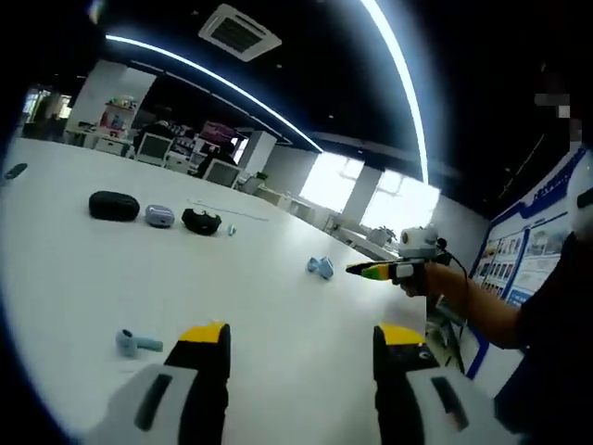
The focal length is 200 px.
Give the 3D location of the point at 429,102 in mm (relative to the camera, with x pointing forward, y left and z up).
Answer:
(1713, -1698, 1754)

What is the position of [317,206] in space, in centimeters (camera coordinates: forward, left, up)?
(553.9, -46.1, 81.9)

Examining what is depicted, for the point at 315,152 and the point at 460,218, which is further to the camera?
the point at 315,152

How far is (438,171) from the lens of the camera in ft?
10.611

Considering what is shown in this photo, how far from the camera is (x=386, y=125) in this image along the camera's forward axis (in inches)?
118.09

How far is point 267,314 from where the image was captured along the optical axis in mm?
186

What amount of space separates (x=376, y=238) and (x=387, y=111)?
2.131 metres

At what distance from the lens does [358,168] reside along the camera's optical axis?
5.142 meters

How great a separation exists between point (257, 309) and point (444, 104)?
2903 mm

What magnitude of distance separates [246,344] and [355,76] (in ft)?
9.976

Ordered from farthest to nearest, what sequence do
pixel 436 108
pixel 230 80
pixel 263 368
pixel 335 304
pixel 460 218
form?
pixel 460 218 > pixel 230 80 > pixel 436 108 > pixel 335 304 > pixel 263 368

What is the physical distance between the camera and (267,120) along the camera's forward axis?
5044mm

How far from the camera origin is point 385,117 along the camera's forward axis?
2731mm

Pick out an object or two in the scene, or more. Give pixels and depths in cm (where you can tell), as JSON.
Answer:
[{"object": "white table", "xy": [278, 306], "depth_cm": 21.0}, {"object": "light blue earbud", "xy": [137, 344]}, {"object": "black case", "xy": [114, 205]}, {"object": "lavender case", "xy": [159, 216], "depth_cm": 23.4}]

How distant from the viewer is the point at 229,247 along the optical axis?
0.998 feet

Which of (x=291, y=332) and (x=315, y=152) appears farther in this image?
(x=315, y=152)

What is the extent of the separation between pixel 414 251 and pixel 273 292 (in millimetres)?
272

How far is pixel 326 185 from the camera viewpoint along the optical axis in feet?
18.333
